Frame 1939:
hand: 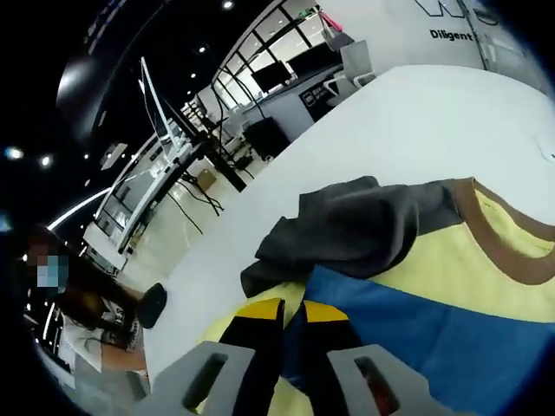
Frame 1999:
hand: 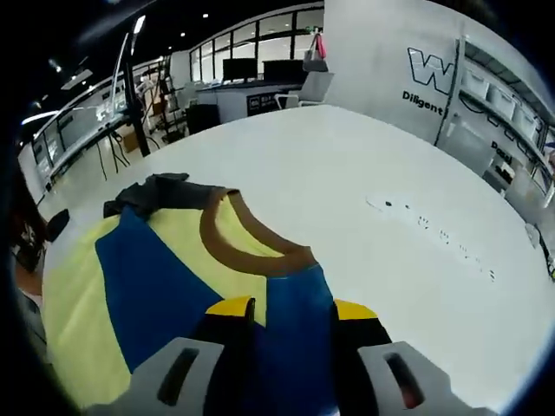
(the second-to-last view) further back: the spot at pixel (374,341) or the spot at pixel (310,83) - the spot at pixel (310,83)
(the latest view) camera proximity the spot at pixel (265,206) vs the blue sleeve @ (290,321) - the blue sleeve @ (290,321)
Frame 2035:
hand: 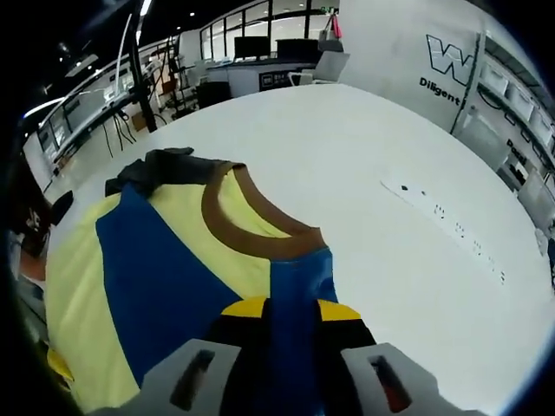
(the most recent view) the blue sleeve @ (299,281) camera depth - 12.2 cm
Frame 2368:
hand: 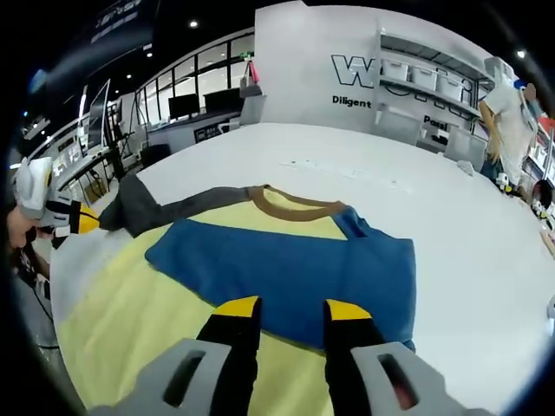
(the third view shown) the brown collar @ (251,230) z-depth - 15.3 cm
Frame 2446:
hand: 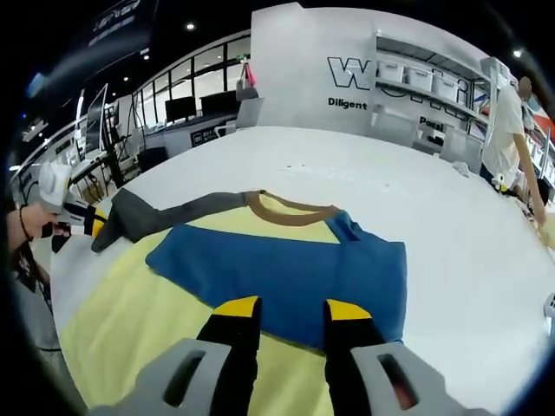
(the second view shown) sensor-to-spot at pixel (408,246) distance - 18.0 cm
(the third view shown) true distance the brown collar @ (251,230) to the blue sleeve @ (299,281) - 6.0 cm
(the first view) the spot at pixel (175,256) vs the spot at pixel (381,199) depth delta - 209.7 cm
